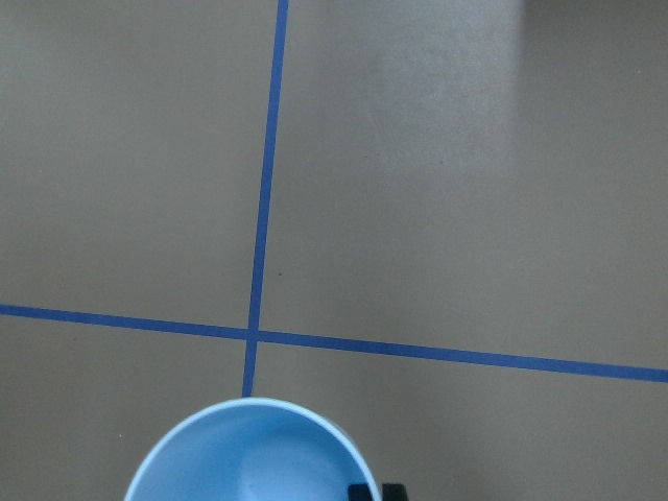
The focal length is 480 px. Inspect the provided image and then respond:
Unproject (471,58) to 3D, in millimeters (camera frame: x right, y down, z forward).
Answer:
(119, -165, 419)

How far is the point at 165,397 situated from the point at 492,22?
44.6 centimetres

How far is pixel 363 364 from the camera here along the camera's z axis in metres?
0.420

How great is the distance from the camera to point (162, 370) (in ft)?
1.467

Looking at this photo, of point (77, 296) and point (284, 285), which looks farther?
point (77, 296)

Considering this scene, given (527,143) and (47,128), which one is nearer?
(527,143)

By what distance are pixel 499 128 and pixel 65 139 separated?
41.2 cm

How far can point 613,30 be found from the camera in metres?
0.402

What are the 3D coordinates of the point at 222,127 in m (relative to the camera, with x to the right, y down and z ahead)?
(-0.104, -0.113, 0.450)

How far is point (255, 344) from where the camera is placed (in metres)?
0.436

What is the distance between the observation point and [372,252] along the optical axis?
424 millimetres

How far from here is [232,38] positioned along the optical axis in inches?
17.85

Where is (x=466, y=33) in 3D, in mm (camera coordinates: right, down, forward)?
(115, -188, 421)

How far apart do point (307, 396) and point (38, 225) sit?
0.312m

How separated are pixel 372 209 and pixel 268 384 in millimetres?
182

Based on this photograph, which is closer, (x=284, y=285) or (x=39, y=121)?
(x=284, y=285)

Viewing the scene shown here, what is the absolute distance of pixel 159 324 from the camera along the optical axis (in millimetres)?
450

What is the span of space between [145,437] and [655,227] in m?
0.481

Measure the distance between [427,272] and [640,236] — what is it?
17.4cm

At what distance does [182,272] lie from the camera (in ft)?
1.474

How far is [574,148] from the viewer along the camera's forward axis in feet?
1.321
